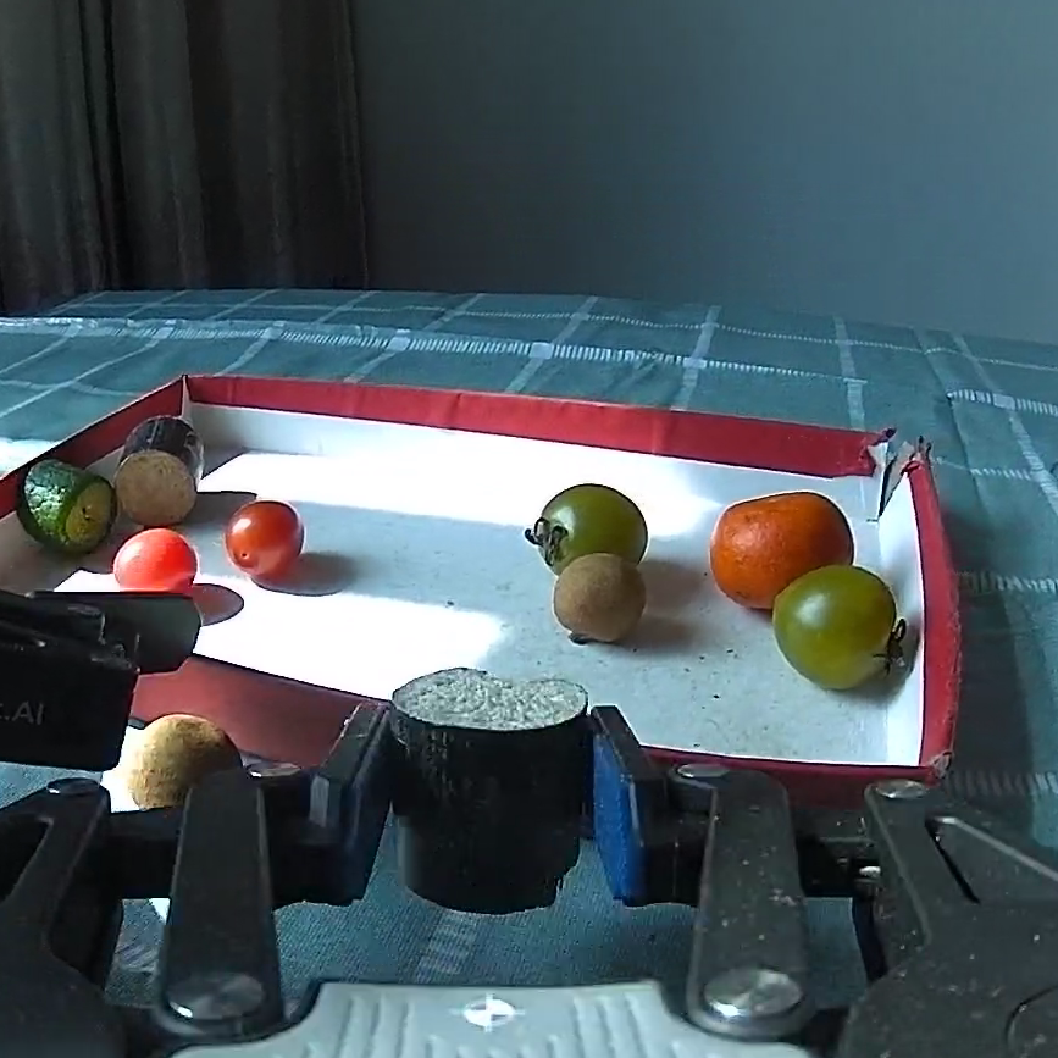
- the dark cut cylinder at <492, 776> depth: 0.119 m.
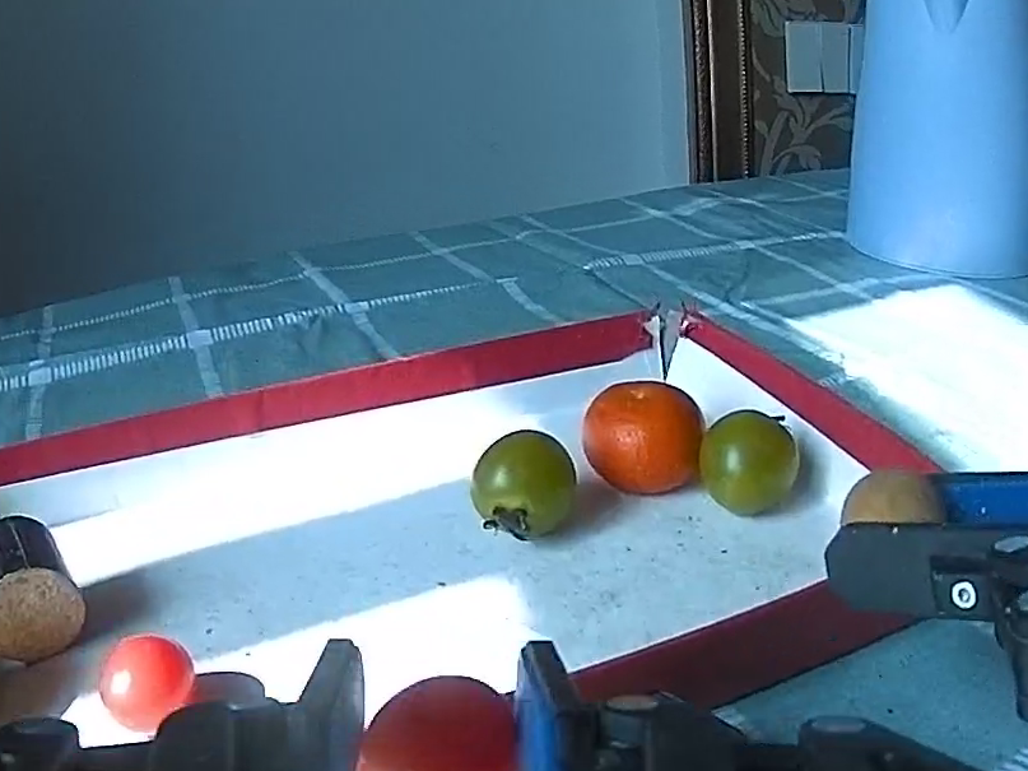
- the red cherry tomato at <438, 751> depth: 0.141 m.
